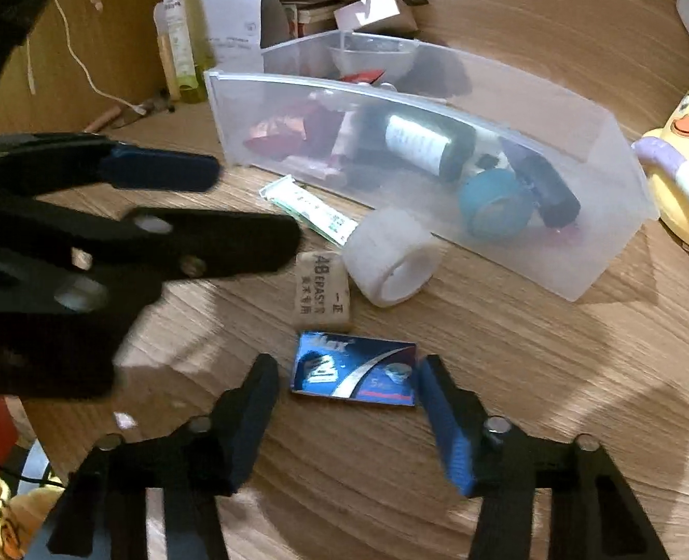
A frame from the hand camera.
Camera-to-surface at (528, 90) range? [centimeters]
Depth: 19.4 cm.
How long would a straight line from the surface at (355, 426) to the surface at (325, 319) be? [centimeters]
Roughly 4.4 cm.
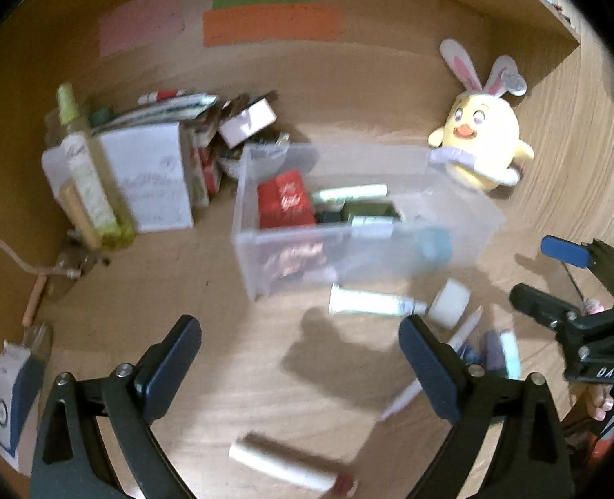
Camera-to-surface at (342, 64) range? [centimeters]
Depth: 31.2 cm.
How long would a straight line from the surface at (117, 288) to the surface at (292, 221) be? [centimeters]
Roughly 20.7 cm.
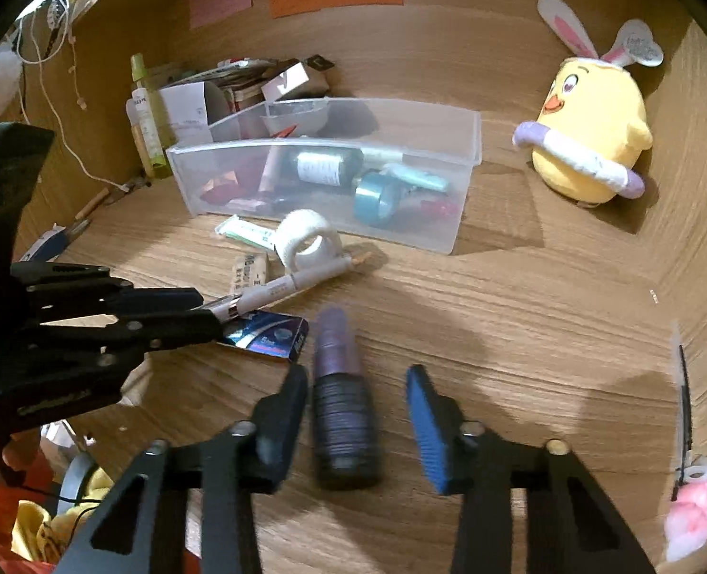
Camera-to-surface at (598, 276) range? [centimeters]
Depth: 17.6 cm.
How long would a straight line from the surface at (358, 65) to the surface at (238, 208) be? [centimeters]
Roughly 29.4 cm.
